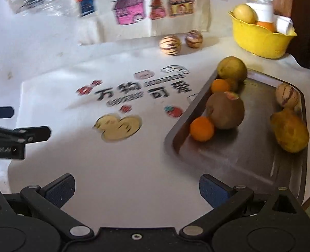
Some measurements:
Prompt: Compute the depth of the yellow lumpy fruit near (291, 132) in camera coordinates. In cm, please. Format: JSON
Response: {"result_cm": 22.1}

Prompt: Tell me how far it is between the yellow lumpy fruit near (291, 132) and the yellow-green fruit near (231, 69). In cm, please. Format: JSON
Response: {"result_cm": 17.0}

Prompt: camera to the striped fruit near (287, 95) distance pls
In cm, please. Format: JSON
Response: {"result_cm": 28.7}

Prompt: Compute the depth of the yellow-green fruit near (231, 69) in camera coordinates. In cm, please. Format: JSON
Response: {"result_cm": 33.8}

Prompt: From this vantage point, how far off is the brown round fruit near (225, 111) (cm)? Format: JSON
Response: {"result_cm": 25.4}

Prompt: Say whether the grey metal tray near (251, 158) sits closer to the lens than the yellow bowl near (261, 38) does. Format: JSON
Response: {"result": true}

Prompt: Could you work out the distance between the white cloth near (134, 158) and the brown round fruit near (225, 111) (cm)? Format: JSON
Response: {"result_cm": 13.8}

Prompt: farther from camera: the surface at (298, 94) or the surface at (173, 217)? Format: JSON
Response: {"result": "surface at (298, 94)"}

